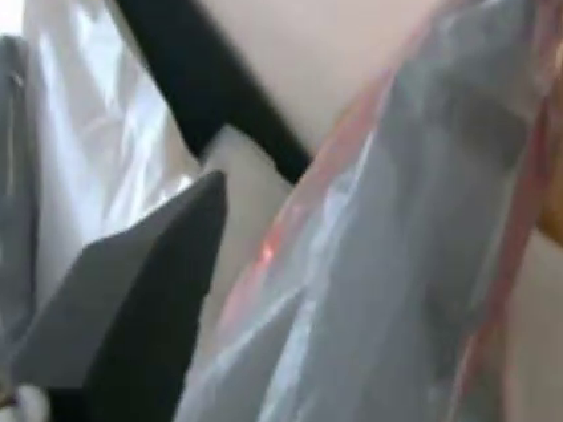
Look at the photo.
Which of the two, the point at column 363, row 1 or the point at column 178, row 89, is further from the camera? point at column 178, row 89
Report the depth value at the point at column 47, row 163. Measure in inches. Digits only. 31.1
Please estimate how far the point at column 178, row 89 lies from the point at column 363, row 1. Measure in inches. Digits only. 10.2
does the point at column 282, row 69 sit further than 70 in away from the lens no
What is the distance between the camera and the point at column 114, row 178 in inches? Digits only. 31.0
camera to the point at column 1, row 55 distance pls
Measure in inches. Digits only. 30.9
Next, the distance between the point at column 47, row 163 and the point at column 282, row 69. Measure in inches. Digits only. 11.2
